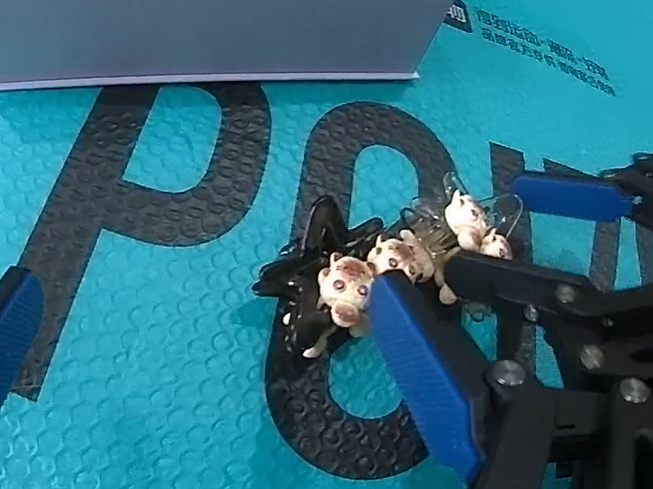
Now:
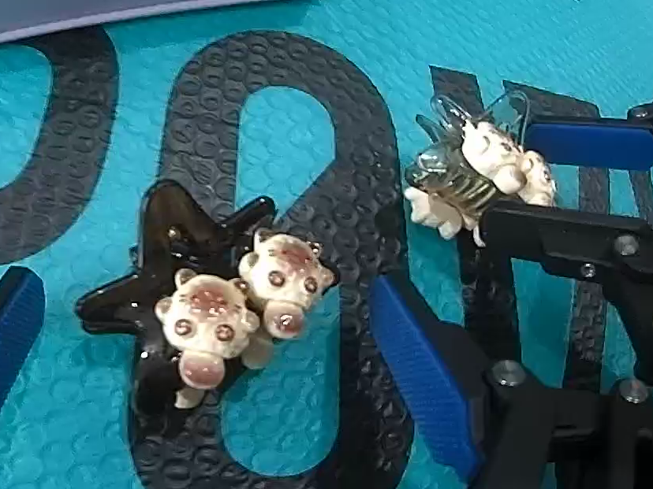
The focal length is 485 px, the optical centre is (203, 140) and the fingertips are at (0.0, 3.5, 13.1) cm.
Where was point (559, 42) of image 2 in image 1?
[593, 131]
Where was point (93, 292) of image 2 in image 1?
[269, 265]
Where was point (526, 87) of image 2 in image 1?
[559, 166]
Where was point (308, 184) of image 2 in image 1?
[398, 217]
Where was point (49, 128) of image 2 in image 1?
[220, 153]
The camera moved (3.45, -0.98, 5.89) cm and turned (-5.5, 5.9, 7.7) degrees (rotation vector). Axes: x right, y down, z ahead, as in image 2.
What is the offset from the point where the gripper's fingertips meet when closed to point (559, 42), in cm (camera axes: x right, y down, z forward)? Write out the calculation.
Match in image 1: (593, 131)
Lens distortion: too large to triangulate
Depth by eye ≈ 20.3 cm
Right of the camera ≈ 19.0 cm
Down from the camera ≈ -5.2 cm
Offset = (right, down, depth) - fingertips = (19.0, -5.2, 20.3) - (0.0, 3.5, 13.1) = (19.0, -8.7, 7.2) cm
Between the fingers? no
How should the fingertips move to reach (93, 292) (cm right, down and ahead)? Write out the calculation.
Match in image 1: (269, 265)
Lens distortion: small
Corrected for the turn = (269, 265) rotated by (5.5, -5.9, -7.7) degrees = (231, 209)
Disparity in x = 231 - 93 = 138 px
Pixels from centre = 231 - 203 = 28 px
Depth = (focal length · move right - pixels from centre · move ahead) / disparity = (485 · 3.45 - 28 · 5.89) / 138 = (1673.25 - 164.92) / 138 = 1508.33 / 138 = 10.9 cm
Right of the camera ≈ -2.6 cm
Down from the camera ≈ 3.6 cm
Offset = (right, down, depth) - fingertips = (-2.6, 3.6, 10.9) - (0.0, 3.5, 13.1) = (-2.6, 0.1, -2.2) cm
Between the fingers? maybe
